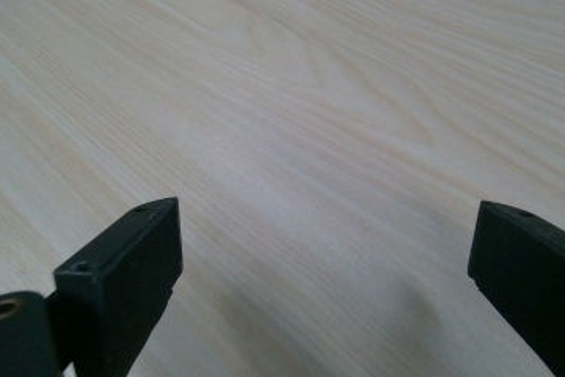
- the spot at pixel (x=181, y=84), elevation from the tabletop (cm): 0.0
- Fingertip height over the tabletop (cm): 1.8
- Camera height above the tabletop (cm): 12.0
